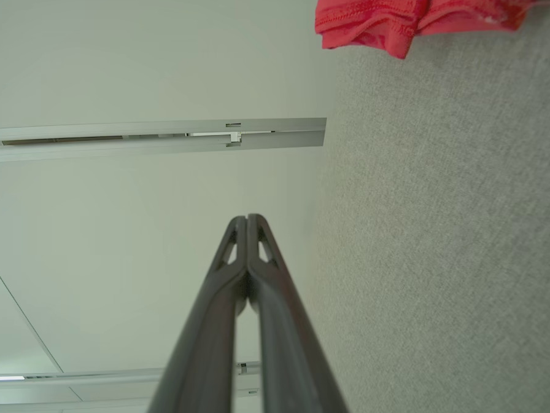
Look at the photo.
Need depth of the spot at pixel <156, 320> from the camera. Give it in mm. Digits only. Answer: 1073
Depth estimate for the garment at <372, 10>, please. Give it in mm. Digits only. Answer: 177
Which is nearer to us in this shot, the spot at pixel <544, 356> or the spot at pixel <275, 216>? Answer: spot at pixel <544, 356>
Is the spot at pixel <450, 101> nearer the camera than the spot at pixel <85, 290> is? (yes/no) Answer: yes
